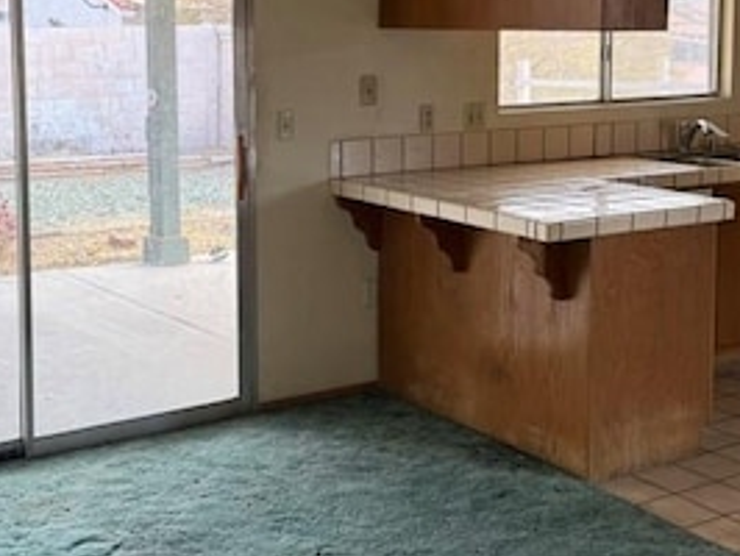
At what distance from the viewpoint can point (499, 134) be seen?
16.7 feet

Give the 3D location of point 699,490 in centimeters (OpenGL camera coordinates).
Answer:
(105, -67, -404)

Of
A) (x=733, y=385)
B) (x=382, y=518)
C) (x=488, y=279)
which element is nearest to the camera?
(x=382, y=518)

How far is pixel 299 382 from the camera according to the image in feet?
15.8

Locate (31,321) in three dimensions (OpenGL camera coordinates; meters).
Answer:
(-1.17, -0.15, -4.13)

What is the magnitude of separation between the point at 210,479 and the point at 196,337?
724mm

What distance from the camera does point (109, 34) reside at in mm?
4110

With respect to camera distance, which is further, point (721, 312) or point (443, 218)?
point (721, 312)

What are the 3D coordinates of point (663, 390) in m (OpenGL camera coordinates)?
(0.99, -0.37, -4.23)

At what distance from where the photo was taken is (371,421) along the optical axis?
461 cm

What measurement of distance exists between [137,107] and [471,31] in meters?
1.38

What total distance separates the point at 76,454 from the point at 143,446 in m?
0.24

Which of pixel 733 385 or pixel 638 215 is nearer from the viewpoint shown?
pixel 638 215

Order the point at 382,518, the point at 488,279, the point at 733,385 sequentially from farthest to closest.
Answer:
the point at 733,385 → the point at 488,279 → the point at 382,518

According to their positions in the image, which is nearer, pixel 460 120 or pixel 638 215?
pixel 638 215

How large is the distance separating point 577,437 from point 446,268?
866 mm

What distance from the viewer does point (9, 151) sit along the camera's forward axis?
13.0ft

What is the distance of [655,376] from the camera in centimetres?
419

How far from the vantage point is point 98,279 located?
4.29 m

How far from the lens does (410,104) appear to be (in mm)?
4862

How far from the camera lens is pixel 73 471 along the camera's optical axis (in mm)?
4069

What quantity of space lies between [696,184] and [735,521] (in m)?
1.55

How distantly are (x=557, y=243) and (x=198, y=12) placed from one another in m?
1.54
